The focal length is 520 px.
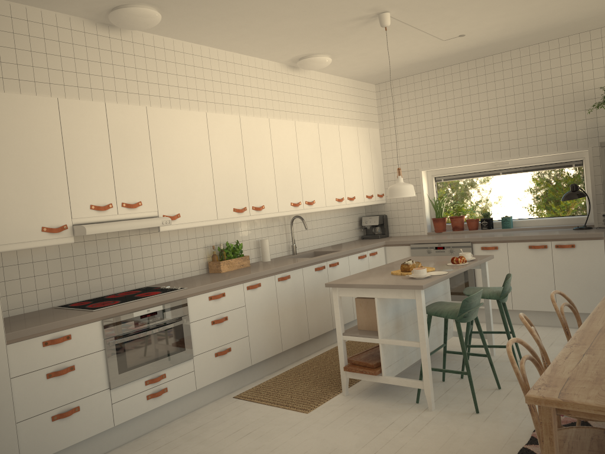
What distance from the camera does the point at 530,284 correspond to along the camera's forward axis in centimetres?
526

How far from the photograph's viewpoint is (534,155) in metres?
5.64

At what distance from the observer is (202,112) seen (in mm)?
4415

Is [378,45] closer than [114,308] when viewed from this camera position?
No

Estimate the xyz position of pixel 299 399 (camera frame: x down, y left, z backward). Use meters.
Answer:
(1.33, 0.02, -3.94)

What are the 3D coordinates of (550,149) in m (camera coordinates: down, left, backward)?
(-0.77, -2.63, -5.54)

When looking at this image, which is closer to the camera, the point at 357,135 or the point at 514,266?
the point at 514,266

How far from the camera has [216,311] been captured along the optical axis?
13.5ft

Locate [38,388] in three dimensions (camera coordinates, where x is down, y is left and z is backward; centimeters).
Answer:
(95, 152, -302)

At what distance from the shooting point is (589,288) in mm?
4935

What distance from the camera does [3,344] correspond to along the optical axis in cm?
284

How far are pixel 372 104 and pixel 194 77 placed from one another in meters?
2.93

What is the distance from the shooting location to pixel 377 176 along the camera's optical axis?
6.64 m

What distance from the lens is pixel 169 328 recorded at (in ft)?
12.3

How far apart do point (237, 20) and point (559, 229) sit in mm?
3910

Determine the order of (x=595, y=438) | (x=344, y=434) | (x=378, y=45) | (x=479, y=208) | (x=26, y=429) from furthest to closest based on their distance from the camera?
1. (x=479, y=208)
2. (x=378, y=45)
3. (x=344, y=434)
4. (x=26, y=429)
5. (x=595, y=438)

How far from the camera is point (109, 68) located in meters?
3.75

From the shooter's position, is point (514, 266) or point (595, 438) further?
point (514, 266)

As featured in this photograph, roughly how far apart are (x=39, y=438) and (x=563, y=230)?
4896mm

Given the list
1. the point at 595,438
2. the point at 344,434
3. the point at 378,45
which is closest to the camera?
the point at 595,438

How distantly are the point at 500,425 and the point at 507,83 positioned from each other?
12.8ft

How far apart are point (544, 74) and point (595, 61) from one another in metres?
0.48

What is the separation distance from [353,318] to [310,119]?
218cm
